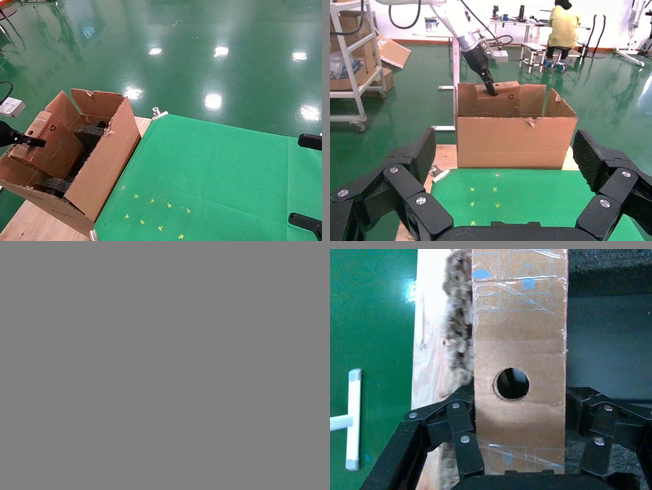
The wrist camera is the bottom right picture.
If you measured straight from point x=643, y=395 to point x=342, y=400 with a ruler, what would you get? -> Just about 0.529 m.
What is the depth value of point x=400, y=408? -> The depth is 0.409 m.
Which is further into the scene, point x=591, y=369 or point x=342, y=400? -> Point x=342, y=400, it's more distant.
